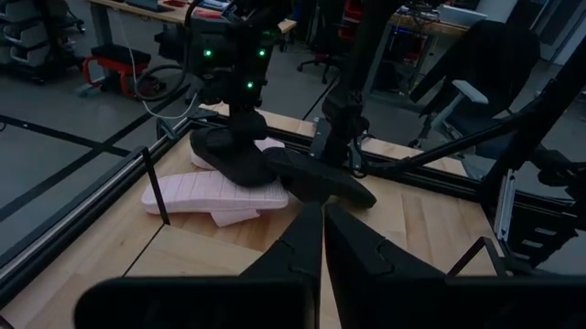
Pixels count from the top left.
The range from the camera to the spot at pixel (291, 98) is 3.054 metres.
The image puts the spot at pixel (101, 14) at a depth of 2.380 metres.
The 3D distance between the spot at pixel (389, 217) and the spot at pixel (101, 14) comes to 2.844 metres.
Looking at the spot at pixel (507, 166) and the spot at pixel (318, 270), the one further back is the spot at pixel (507, 166).
